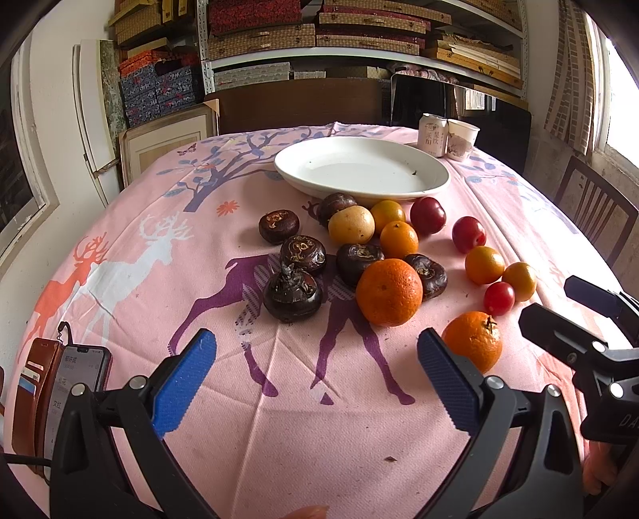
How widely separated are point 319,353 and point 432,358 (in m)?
0.083

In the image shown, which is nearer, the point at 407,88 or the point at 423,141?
the point at 423,141

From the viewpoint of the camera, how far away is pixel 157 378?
67mm

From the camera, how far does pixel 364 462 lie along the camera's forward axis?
10.0 cm

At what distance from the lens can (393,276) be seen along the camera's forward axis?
0.150 metres

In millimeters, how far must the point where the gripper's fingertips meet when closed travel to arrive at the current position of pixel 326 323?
46

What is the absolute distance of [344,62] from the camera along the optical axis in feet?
3.215

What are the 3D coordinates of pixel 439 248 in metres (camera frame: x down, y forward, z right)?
(-0.015, 0.233, 0.129)

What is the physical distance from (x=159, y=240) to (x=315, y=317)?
0.212 m

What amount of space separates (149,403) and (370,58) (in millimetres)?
1450

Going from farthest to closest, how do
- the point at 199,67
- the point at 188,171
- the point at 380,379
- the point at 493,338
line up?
1. the point at 199,67
2. the point at 188,171
3. the point at 380,379
4. the point at 493,338

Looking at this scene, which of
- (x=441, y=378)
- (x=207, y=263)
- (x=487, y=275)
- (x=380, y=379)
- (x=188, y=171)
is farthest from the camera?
(x=188, y=171)

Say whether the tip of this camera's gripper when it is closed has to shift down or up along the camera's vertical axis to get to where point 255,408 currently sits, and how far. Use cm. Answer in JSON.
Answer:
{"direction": "down", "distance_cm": 5.4}

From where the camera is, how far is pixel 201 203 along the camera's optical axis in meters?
0.313

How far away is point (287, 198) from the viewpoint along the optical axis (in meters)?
0.306

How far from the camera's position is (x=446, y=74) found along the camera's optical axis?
95.2 centimetres

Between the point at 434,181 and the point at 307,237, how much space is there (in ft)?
0.741

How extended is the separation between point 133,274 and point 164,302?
0.069 metres

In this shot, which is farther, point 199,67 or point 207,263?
point 199,67

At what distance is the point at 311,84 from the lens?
0.958 metres

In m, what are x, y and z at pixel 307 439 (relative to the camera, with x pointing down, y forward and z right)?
(0.100, 0.113, -0.005)

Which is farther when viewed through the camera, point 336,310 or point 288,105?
point 288,105

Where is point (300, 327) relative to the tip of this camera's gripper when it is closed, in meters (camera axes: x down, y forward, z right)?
(0.012, 0.042, -0.011)

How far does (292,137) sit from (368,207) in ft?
1.224

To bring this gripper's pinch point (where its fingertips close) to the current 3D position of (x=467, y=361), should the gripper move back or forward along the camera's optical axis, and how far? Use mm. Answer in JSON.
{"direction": "back", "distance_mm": 54}

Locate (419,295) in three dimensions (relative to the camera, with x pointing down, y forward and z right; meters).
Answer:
(0.021, 0.151, 0.069)

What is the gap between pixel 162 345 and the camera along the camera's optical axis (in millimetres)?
157
